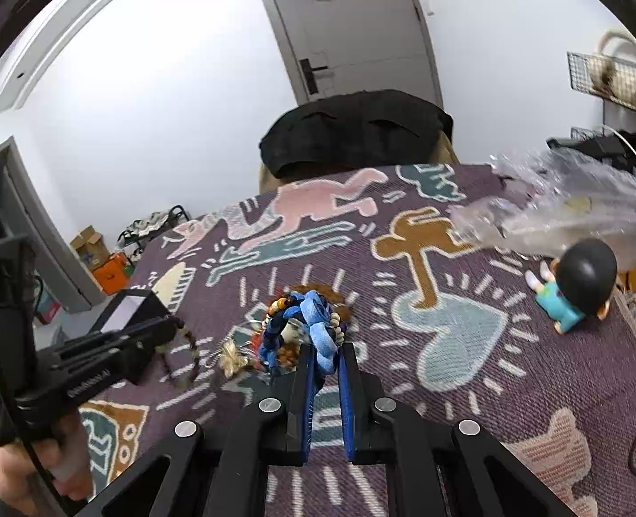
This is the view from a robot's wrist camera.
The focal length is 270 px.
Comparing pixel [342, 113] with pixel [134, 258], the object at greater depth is pixel [134, 258].
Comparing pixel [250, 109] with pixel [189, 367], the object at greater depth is pixel [250, 109].
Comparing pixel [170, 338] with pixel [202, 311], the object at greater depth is pixel [202, 311].
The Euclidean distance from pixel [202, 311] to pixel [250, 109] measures 60.7 inches.
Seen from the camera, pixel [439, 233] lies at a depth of 13.1 inches.
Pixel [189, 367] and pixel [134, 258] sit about 82.7 inches from each other.
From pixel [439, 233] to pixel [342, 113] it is 18.3 inches.
